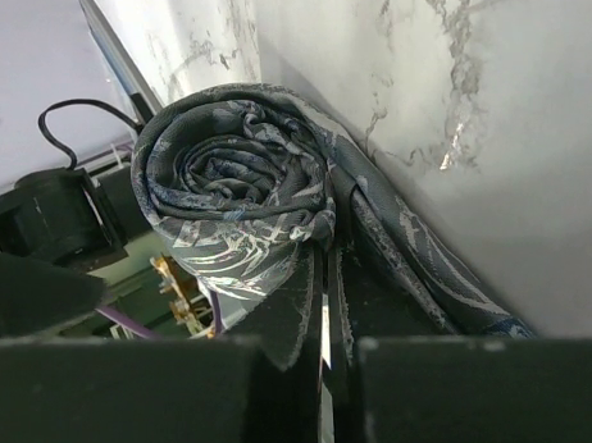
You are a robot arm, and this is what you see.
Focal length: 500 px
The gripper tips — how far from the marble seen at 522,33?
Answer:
3.6 inches
